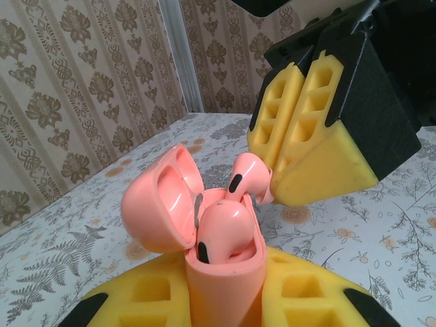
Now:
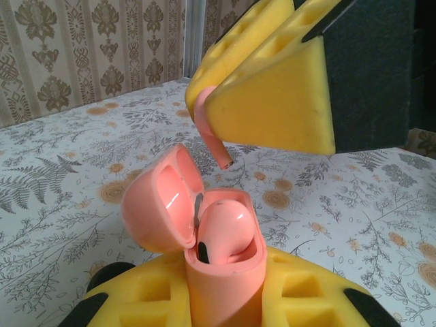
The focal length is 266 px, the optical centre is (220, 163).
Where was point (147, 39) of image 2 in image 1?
[144, 92]
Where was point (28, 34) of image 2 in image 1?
[40, 125]
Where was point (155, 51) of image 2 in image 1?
[155, 99]
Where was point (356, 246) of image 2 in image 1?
[392, 244]
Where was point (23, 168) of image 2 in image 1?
[58, 246]
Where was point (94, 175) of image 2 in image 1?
[118, 236]
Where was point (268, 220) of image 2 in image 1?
[290, 238]
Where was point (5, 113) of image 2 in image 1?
[39, 198]
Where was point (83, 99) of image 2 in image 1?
[101, 163]
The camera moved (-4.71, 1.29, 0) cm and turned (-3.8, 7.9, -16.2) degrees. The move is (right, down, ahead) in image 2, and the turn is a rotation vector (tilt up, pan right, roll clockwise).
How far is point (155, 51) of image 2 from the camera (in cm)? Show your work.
Match in image 1: (155, 99)
Lens distortion: small
Without the rotation = (155, 99) rotated by (3.8, -7.9, 16.2) degrees = (138, 55)
Shift in x = 138 - 155 = -17 px
Pixels from centre = 138 - 220 = -82 px
Depth = (focal length · move right - pixels from centre · move ahead) / shift = (266 · (-4.71) - (-82) · 0) / (-17) = (-1252.86 - 0) / (-17) = -1252.86 / (-17) = 73.7 cm
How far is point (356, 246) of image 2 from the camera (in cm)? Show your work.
Match in image 1: (392, 244)
Lens distortion: small
Without the rotation = (392, 244) rotated by (3.8, -7.9, 16.2) degrees = (318, 256)
Shift in x = 318 - 356 = -38 px
Pixels from centre = 318 - 220 = 98 px
Depth = (focal length · move right - pixels from centre · move ahead) / shift = (266 · (-4.71) - 98 · 0) / (-38) = (-1252.86 - 0) / (-38) = -1252.86 / (-38) = 33.0 cm
